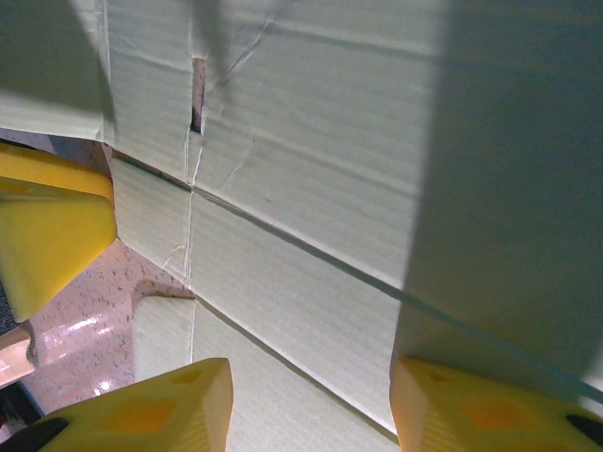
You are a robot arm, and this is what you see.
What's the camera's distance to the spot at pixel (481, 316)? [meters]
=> about 0.076m
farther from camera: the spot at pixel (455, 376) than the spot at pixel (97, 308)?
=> nope
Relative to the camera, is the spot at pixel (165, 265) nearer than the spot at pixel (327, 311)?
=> nope
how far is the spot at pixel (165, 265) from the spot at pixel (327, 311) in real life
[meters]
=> about 0.071m
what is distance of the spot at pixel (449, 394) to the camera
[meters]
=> about 0.069m
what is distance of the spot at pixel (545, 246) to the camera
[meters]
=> about 0.066m
